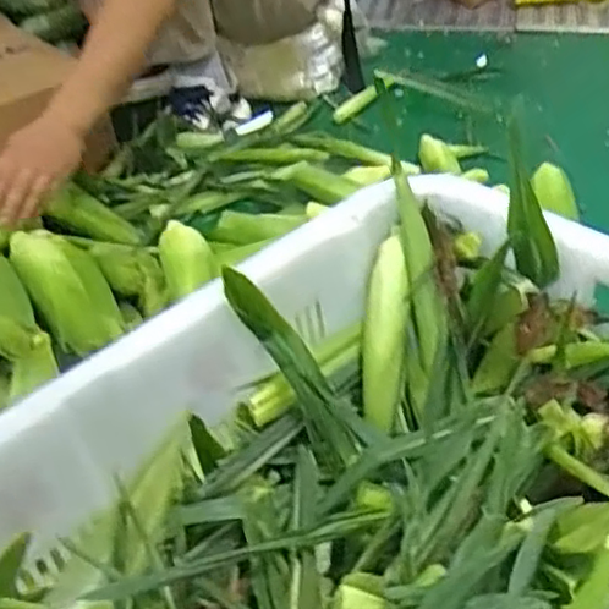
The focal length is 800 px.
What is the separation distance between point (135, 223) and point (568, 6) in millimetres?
1188

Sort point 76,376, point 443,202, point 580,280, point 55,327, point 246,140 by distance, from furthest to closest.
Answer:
point 246,140, point 55,327, point 443,202, point 580,280, point 76,376

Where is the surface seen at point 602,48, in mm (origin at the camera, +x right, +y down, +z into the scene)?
(627, -539, 1672)

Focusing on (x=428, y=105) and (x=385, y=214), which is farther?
(x=428, y=105)

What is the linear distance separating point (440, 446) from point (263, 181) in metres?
0.838

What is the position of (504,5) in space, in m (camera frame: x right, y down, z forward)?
(0.462, -0.690, 1.856)

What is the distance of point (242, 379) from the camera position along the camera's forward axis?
0.606 meters

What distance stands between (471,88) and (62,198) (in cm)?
80.7

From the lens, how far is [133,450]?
1.827 feet

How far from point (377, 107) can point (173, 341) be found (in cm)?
106.8

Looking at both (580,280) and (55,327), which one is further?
(55,327)

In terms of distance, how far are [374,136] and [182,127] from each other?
1.301 feet

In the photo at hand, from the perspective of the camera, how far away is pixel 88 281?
890 millimetres

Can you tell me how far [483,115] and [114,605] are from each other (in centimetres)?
122.6

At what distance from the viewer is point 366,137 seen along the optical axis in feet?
5.099

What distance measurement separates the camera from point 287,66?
4.857 feet

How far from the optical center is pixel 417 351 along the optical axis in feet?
2.051

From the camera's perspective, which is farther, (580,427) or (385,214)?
(385,214)

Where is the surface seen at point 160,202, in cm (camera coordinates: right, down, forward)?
(-22.2, -15.8, 128.0)

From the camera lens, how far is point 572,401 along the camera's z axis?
0.562 meters

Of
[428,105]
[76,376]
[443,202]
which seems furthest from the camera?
[428,105]

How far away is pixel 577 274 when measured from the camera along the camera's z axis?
1.945 ft

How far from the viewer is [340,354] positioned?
2.117ft
